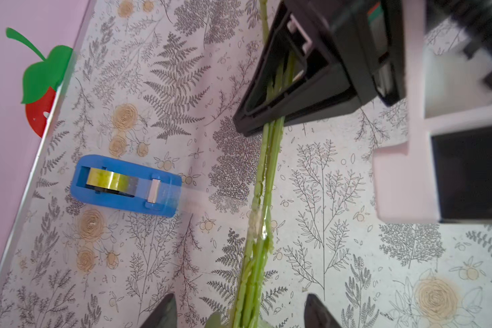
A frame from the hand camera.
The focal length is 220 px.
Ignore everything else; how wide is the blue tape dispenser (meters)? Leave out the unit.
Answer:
0.051
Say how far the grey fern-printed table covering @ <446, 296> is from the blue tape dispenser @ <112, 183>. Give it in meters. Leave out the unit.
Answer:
0.361
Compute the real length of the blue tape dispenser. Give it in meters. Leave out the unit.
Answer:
0.123
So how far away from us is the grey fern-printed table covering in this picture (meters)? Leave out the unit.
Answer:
0.223
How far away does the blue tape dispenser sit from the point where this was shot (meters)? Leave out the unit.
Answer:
0.244
